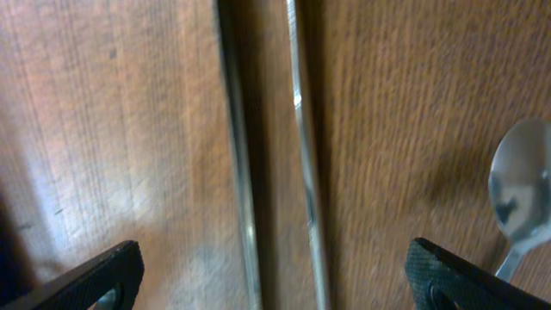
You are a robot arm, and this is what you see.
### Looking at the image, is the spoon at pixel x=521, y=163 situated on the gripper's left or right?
Right.

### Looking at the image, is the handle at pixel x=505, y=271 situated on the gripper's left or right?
Right.

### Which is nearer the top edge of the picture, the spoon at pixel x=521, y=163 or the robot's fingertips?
The spoon at pixel x=521, y=163.

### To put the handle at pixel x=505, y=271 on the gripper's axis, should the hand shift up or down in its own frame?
Down.

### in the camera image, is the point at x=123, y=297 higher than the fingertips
No.

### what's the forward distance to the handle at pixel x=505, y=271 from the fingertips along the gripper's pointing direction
Approximately 0.014 meters.

